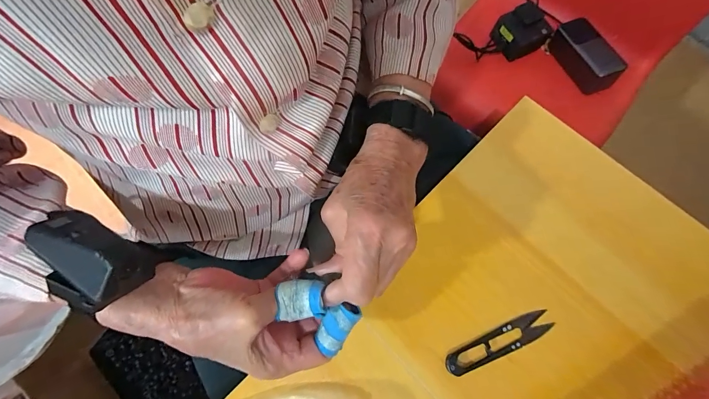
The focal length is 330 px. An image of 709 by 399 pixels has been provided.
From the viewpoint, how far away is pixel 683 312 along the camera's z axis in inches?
11.80

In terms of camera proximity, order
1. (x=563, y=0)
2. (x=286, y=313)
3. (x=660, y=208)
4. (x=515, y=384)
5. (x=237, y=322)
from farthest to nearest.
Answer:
(x=563, y=0) → (x=660, y=208) → (x=515, y=384) → (x=286, y=313) → (x=237, y=322)

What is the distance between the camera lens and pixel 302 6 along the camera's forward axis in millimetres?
169

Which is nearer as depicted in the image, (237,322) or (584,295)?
(237,322)

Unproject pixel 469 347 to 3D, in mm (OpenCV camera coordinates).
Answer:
(102, 132, 292)

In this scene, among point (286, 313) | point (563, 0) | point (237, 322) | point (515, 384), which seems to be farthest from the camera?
point (563, 0)

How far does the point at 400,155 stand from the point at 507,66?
1.856 feet

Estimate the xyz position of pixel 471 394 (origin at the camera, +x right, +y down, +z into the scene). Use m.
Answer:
(0.100, 0.166, 0.281)

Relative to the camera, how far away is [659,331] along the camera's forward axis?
0.30 m

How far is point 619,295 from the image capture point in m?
0.30

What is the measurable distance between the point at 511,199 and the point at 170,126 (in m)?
0.31

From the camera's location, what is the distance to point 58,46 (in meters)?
0.13

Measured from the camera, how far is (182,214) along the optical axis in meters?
0.29

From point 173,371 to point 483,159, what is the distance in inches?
28.28

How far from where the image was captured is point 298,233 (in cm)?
36.6

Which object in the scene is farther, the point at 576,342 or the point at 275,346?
the point at 576,342

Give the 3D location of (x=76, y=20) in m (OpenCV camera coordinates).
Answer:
(-0.110, -0.071, 0.130)

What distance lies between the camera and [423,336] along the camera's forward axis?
29.4 centimetres

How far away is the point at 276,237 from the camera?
0.36 metres

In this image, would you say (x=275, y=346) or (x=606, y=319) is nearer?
(x=275, y=346)

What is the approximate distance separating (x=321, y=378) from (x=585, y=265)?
0.873 ft

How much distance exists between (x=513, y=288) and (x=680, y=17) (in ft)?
1.84

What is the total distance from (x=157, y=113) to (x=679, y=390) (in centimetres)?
45.6
